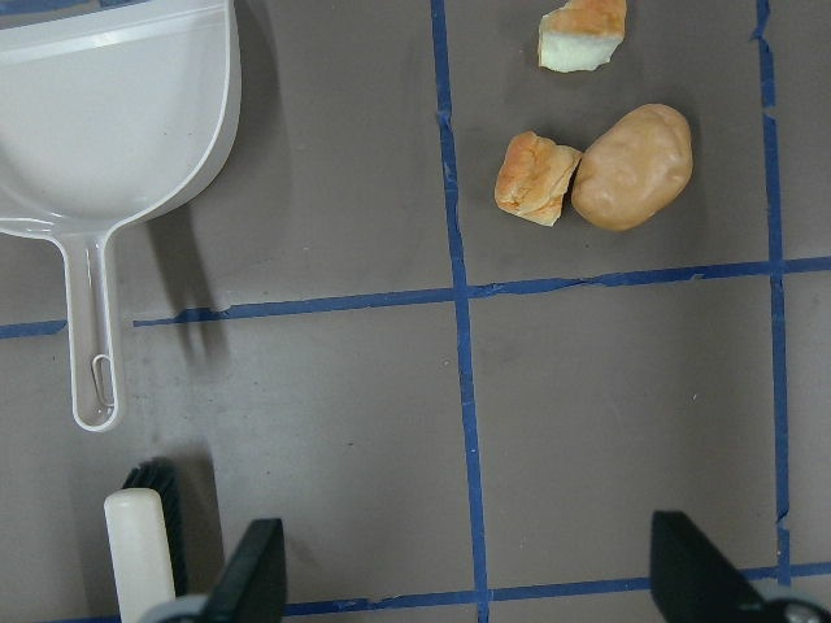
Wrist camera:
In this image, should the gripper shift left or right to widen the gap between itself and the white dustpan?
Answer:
right
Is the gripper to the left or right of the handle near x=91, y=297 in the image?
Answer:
right
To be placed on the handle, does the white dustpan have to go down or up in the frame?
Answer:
down
